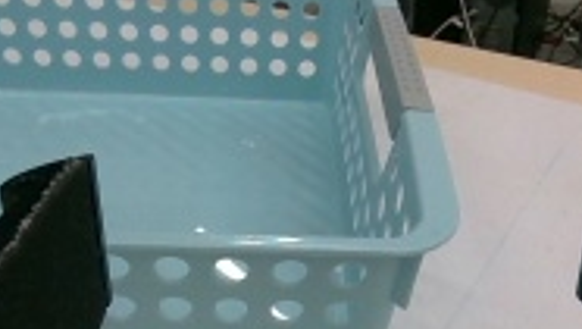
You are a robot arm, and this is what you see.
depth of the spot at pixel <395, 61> 248mm
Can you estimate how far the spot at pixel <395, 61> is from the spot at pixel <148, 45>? 166mm
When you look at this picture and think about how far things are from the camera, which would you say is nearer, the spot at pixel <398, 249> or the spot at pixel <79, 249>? the spot at pixel <79, 249>
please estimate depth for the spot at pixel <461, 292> 261mm
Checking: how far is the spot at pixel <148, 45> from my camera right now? 367mm
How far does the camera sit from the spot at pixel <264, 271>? 173mm
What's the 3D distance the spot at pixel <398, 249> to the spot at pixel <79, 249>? 89mm
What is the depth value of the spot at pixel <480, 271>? 271mm
